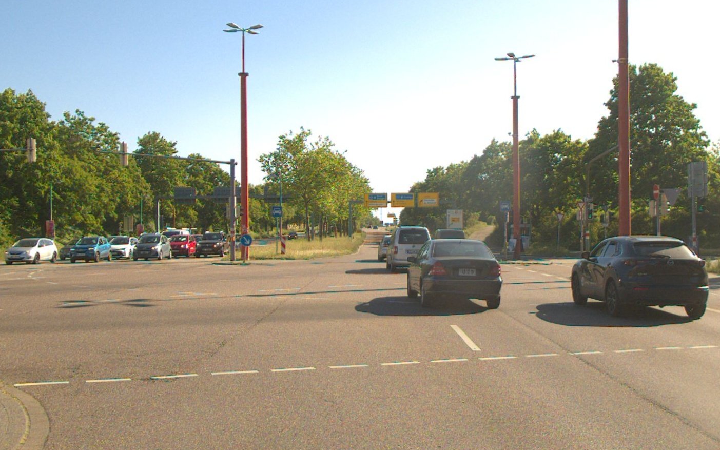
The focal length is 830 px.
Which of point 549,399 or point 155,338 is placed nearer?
point 549,399

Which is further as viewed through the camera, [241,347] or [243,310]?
[243,310]

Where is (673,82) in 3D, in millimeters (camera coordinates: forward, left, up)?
(64391, -24378, 10550)

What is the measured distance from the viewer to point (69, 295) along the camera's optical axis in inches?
813

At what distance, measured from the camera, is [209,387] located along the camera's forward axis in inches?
337

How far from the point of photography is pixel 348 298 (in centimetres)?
1979

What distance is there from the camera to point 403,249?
33.7 m

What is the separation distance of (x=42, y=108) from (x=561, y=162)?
43092mm

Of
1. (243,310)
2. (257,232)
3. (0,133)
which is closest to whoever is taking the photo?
(243,310)

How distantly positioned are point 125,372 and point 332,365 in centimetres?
241

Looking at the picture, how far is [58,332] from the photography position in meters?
12.9

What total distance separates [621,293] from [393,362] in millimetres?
7245

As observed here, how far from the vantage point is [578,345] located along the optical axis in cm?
1192

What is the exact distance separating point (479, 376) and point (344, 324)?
523 cm

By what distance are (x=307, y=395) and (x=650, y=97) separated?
6124cm

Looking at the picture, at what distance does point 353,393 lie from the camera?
27.3 feet

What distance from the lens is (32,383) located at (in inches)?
352

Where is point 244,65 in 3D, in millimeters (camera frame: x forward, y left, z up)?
(47164, 6614, 8625)

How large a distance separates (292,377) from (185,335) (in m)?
3.88

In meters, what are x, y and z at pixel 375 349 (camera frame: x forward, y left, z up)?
(11.35, -0.22, -1.63)

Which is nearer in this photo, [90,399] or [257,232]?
[90,399]

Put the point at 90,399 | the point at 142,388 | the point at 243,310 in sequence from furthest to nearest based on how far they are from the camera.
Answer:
the point at 243,310 → the point at 142,388 → the point at 90,399

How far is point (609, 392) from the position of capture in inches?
330
